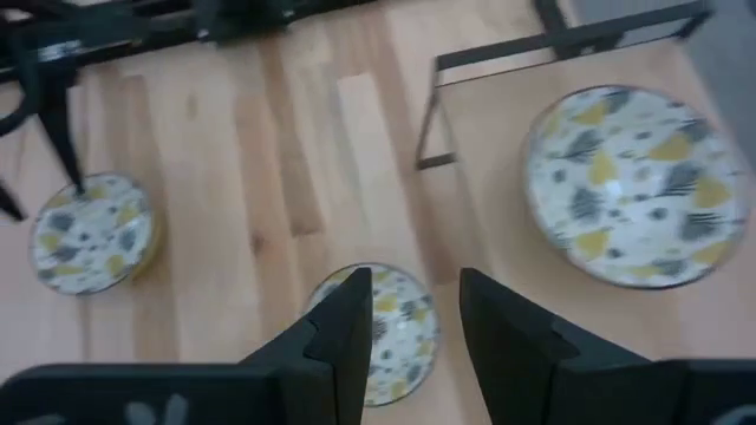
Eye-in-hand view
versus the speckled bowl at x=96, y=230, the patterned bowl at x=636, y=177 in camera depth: closer
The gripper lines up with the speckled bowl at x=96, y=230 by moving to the left.
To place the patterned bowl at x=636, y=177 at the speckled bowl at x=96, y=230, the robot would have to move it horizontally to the left in the image.
